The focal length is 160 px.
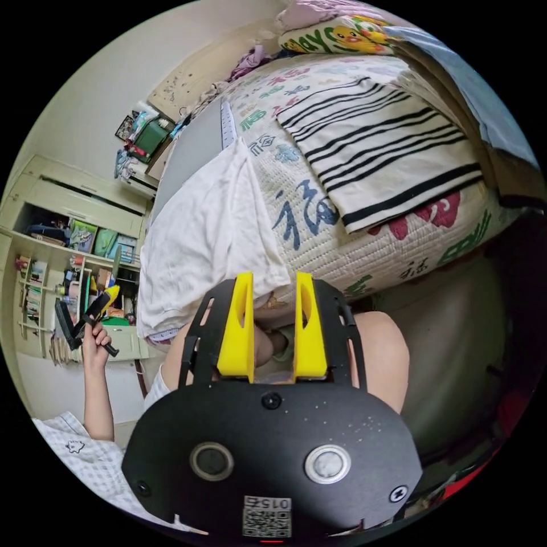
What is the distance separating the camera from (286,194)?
0.228 metres

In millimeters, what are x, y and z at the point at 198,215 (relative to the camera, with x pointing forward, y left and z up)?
(279, 147, 120)

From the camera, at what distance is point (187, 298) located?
0.875 ft

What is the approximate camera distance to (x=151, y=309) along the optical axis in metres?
0.350

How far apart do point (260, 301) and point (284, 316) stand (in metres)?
0.106

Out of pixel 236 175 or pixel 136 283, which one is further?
pixel 136 283

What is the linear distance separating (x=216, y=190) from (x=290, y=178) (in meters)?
0.145

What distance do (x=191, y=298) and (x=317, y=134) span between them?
0.369m

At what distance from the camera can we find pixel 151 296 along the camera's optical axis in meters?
0.358

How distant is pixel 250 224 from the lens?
24.6 centimetres

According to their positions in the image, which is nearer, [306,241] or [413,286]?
[306,241]

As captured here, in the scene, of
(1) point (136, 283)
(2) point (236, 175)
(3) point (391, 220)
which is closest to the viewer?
(3) point (391, 220)

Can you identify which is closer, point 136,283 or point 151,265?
point 151,265

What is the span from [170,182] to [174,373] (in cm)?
68.3

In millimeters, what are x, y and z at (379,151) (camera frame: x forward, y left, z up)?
(157, -149, 179)

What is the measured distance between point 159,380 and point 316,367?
0.301m

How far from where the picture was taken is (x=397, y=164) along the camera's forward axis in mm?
144

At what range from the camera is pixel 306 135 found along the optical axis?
0.746ft

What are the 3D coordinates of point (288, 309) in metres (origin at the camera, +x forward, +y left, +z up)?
(0.280, -0.024, -0.057)

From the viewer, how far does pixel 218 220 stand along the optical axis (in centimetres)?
25.3

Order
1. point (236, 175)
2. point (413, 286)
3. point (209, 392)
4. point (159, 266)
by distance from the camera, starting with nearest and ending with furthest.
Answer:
point (209, 392)
point (236, 175)
point (159, 266)
point (413, 286)

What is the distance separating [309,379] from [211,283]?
21.7 cm

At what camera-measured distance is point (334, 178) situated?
18.9cm
